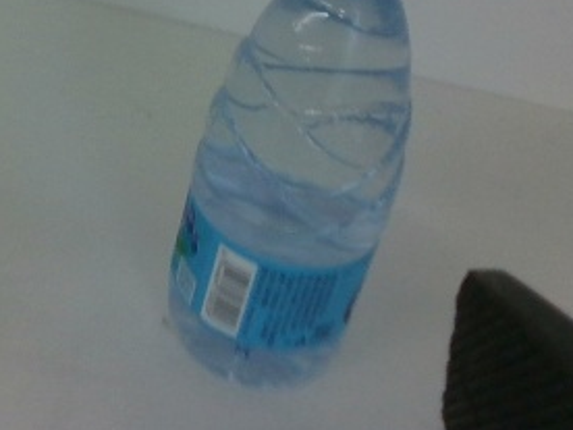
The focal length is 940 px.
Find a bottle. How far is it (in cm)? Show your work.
Location: (302, 146)
Edges: (211, 111), (402, 169)
Apparent span = √((402 − 211)² + (169 − 111)²) = 200 px
Real span ≈ 6.0 cm
Distance = focal length × real span ÷ apparent span = 940 × 6.0 ÷ 200 = 28.2 cm
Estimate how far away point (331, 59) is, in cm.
25.8
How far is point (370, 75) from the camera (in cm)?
26.0
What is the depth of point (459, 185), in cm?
45.0
